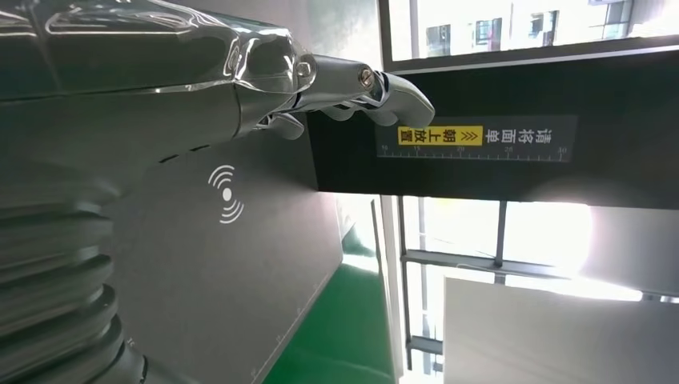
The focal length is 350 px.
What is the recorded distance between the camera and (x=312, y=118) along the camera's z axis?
1.134ft

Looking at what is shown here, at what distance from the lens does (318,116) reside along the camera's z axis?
0.343m

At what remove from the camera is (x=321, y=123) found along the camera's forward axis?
345 millimetres
